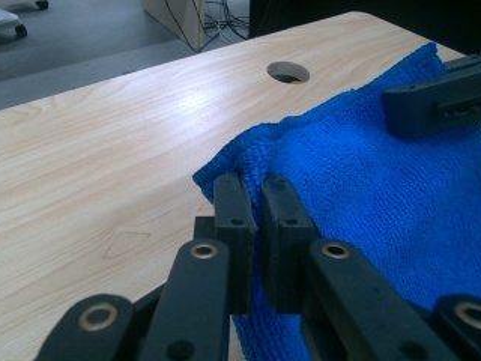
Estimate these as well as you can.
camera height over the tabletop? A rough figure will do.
Approx. 19 centimetres
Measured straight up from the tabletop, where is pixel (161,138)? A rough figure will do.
Approx. 0 centimetres
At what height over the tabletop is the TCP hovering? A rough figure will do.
Approx. 10 centimetres
